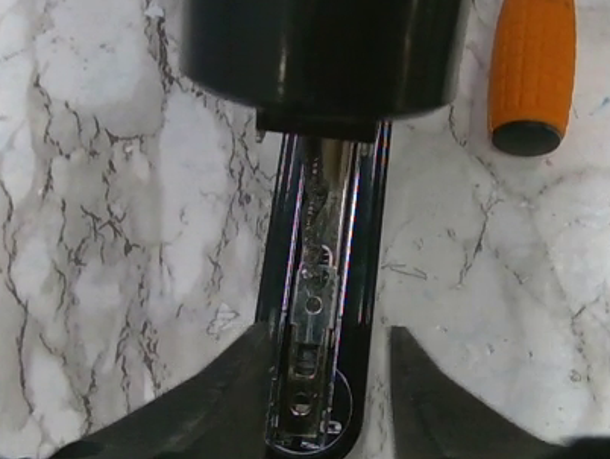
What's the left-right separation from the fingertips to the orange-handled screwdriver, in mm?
right by 63
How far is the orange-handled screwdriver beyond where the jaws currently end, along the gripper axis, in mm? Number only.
89
